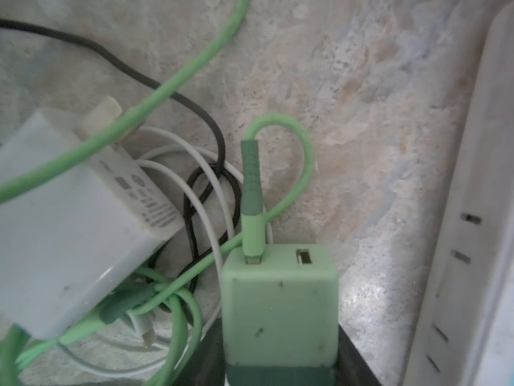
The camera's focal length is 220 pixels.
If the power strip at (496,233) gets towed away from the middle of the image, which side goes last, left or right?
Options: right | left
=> left
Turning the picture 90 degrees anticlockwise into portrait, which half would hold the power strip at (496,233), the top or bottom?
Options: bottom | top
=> top
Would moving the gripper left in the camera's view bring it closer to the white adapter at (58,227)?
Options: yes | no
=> yes
